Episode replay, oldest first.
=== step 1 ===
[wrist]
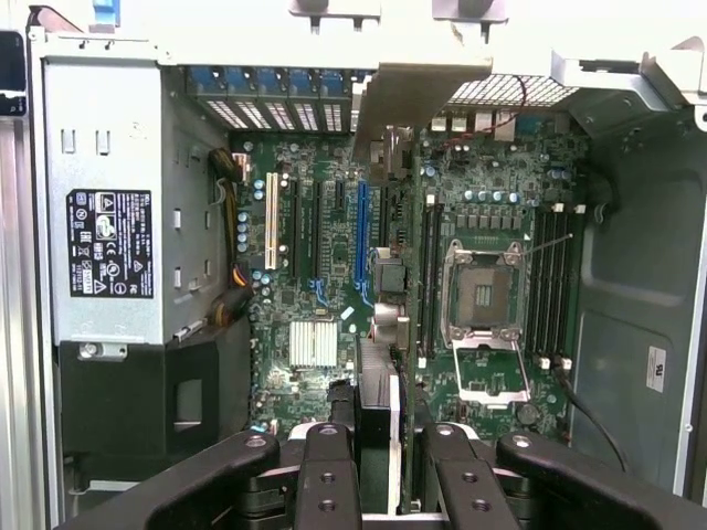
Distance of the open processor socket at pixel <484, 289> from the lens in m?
roughly 0.406 m

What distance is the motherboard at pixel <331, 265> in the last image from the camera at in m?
roughly 0.404 m

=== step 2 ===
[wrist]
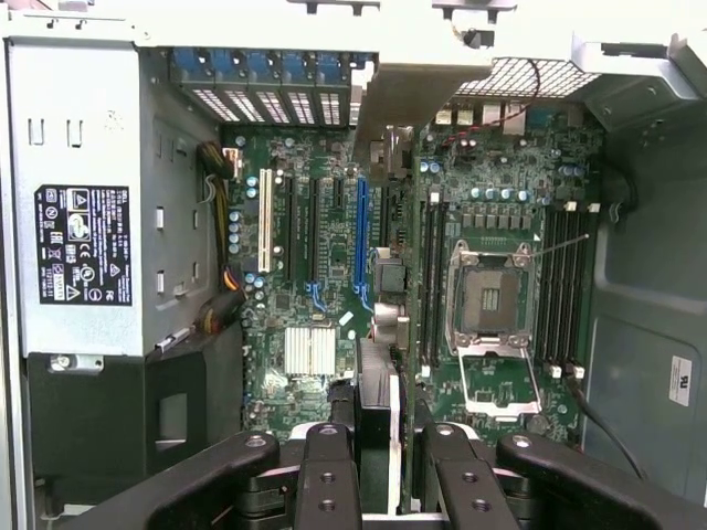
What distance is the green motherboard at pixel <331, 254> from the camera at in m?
roughly 0.378 m

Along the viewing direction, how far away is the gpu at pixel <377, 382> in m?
roughly 0.125 m

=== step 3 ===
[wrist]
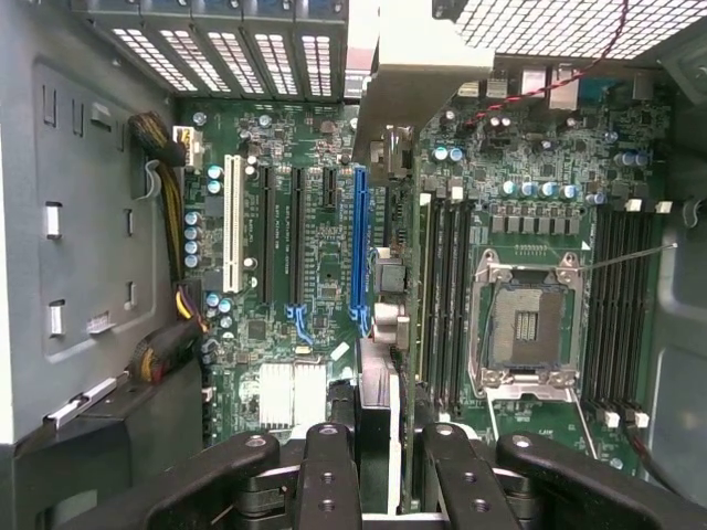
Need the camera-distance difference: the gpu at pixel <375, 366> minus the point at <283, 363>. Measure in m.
roughly -0.156 m

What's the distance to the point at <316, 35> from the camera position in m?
roughly 0.185 m

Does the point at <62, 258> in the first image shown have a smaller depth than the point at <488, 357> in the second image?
yes

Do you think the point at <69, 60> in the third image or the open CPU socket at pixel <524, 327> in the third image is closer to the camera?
the point at <69, 60> in the third image

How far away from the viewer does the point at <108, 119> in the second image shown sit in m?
roughly 0.226 m

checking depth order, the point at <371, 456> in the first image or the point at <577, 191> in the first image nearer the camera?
the point at <371, 456> in the first image

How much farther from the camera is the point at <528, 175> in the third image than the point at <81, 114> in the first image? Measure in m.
0.038 m

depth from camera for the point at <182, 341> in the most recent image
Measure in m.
roughly 0.230 m

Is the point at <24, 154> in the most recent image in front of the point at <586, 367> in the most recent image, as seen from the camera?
yes

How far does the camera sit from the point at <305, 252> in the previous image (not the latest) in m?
roughly 0.377 m

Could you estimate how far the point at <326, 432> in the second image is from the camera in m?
roughly 0.109 m

